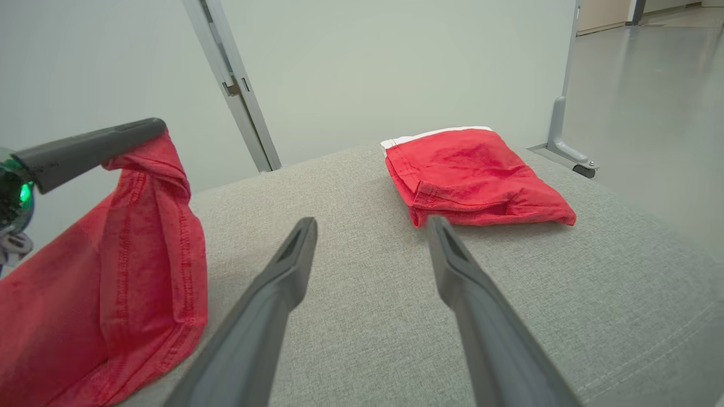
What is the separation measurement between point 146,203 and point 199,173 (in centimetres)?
69.1

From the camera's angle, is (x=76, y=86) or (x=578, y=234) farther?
(x=76, y=86)

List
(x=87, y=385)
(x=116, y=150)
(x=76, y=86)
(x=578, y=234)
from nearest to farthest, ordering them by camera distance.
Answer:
(x=116, y=150) < (x=87, y=385) < (x=578, y=234) < (x=76, y=86)

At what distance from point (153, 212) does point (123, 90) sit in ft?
2.272

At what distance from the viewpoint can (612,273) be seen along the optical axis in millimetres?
223

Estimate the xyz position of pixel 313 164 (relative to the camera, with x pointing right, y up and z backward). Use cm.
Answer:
(-8.7, 6.9, -50.7)

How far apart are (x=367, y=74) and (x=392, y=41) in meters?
0.109

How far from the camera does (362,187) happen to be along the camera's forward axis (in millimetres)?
385

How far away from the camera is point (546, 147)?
3.550 ft

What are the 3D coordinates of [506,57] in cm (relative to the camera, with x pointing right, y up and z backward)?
(45.3, 45.4, -86.0)

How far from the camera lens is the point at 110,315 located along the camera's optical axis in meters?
0.194

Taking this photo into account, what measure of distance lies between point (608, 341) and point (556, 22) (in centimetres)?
102.3

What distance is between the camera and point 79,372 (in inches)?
7.76

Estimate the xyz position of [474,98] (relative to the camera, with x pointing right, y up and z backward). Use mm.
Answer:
(369, 341, -904)

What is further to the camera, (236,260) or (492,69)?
(492,69)

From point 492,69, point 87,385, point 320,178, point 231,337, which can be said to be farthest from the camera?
point 492,69

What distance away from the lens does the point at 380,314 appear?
0.740 ft

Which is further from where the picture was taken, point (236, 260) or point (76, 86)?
point (76, 86)

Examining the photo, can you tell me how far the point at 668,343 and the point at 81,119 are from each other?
1086 millimetres

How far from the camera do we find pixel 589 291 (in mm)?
214

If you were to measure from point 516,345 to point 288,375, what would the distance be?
191 millimetres

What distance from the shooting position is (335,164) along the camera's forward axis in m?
0.481

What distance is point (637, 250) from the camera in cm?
23.7
